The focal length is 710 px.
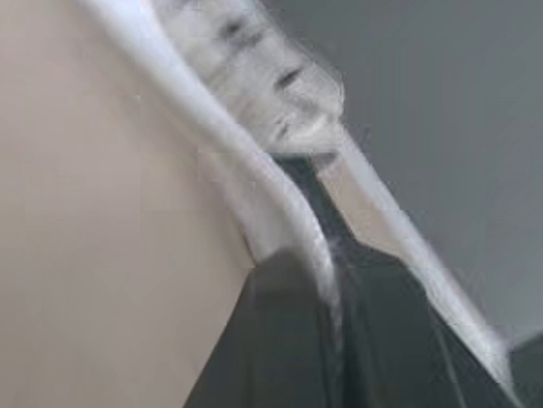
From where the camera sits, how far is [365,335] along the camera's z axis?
68 millimetres

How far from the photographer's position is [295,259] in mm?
79

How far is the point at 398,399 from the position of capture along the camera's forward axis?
0.063 meters

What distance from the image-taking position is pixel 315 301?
73 millimetres

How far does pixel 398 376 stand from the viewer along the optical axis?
0.064 meters

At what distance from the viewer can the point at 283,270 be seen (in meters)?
0.076
